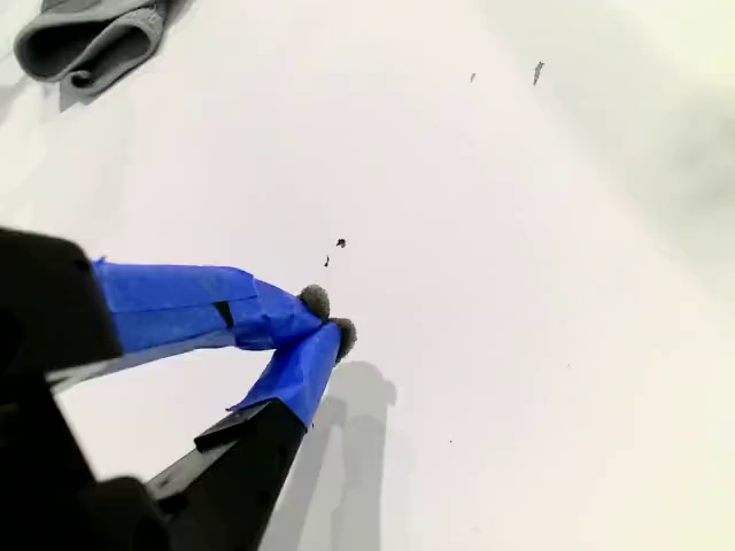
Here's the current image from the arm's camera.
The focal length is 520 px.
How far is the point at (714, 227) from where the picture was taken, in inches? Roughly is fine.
about 5 inches
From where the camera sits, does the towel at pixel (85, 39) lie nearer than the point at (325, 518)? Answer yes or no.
no
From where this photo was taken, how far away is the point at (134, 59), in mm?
about 274 millimetres
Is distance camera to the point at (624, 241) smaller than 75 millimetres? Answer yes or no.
no
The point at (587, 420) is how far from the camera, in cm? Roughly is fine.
about 13 centimetres
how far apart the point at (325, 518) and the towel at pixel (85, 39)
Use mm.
about 281 millimetres
